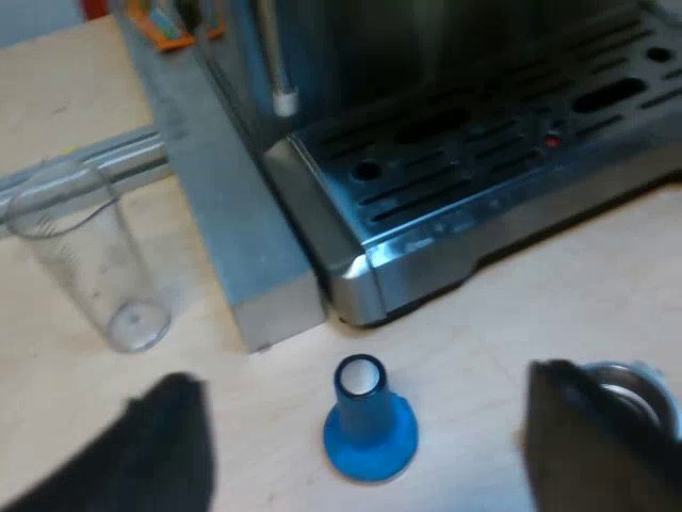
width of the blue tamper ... 1.8 inches
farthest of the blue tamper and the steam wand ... the steam wand
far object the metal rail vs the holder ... the metal rail
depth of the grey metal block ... 15.3 inches
